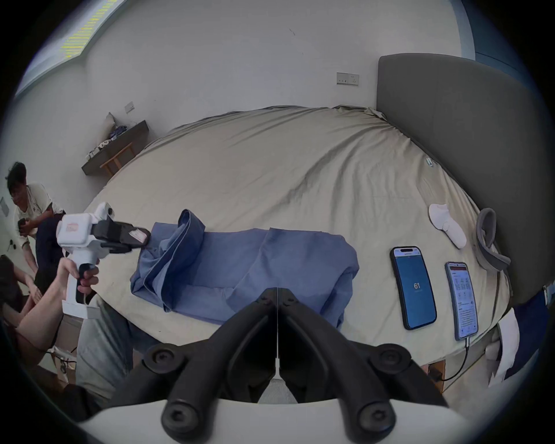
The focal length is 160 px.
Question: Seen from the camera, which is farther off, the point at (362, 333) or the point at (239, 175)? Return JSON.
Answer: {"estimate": "point at (239, 175)"}

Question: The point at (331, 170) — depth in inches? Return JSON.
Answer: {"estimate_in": 17.2}

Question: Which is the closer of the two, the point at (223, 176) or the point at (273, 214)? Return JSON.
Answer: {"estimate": "point at (273, 214)"}

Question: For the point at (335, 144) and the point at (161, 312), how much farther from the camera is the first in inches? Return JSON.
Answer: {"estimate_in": 13.1}

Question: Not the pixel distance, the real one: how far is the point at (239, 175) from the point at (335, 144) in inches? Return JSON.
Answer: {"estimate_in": 14.6}

